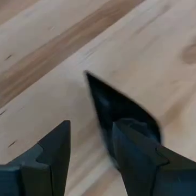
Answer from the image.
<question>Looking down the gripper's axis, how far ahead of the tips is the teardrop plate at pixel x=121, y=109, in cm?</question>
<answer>1.6 centimetres in the pointing direction.</answer>
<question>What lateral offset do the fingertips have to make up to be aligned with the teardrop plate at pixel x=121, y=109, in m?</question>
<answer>That's 0.019 metres right.</answer>
